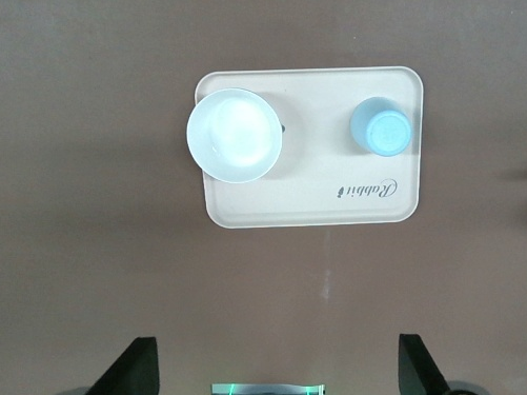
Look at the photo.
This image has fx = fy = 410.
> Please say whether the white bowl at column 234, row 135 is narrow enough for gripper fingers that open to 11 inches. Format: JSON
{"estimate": true}
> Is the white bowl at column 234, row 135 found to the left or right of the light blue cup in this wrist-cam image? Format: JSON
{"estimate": "left"}
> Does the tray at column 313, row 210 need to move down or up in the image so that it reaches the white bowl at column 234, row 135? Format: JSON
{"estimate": "up"}
